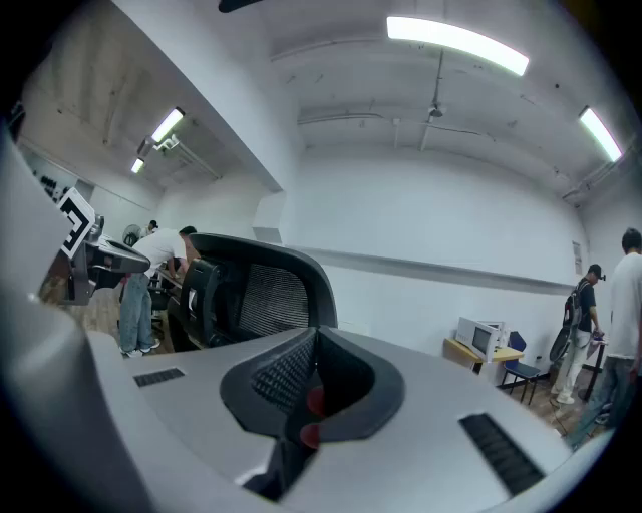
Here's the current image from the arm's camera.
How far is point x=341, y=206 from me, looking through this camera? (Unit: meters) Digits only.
1.772
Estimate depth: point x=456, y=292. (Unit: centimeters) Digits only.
134.5
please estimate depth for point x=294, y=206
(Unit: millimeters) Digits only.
1946
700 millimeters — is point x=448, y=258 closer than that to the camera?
No
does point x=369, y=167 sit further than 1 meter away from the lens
Yes
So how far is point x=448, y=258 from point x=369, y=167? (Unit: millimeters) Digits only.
1463
